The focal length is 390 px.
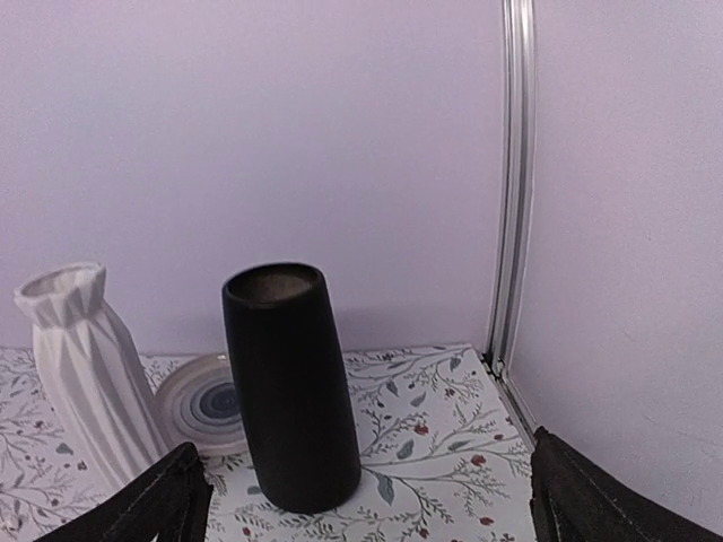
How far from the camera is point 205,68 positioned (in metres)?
0.40

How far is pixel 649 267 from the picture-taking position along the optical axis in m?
0.24

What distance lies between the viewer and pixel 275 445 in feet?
0.86

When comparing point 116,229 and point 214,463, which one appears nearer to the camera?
point 214,463

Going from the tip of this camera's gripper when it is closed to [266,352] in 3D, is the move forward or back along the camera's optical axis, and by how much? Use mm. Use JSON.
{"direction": "forward", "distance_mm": 143}

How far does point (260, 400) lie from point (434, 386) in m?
0.27

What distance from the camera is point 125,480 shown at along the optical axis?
0.22 m

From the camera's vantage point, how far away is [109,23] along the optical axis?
0.36 meters

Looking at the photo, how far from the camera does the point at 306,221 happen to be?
1.572 feet

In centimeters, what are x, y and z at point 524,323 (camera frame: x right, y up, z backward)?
(21.9, -7.4, -48.8)

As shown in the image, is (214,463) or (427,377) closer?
(214,463)

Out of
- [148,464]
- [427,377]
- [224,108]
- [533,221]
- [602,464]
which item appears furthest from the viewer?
[427,377]

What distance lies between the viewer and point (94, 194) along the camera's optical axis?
445 mm

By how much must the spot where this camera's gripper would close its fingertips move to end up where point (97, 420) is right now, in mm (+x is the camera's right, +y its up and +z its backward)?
(-180, -50, -110)

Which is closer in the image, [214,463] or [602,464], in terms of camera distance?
[602,464]

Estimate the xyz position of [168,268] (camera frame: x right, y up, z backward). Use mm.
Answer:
(-269, 1, -489)

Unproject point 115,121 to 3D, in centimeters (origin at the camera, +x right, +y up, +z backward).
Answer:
(-32.8, 19.5, -41.3)

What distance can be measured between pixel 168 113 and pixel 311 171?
20.2cm

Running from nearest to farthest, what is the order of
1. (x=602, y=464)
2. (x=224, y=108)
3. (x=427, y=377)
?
(x=602, y=464) < (x=224, y=108) < (x=427, y=377)

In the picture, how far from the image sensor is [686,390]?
0.647ft

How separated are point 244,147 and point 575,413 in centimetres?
49.0

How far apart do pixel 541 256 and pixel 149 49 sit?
1.834 feet

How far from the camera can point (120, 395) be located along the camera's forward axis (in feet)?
0.71

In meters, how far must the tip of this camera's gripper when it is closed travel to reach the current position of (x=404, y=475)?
0.29

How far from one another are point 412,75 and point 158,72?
12.60 inches

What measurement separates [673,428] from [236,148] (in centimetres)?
52.6

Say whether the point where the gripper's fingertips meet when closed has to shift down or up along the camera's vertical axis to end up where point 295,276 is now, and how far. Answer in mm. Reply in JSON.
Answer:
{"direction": "up", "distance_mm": 47}
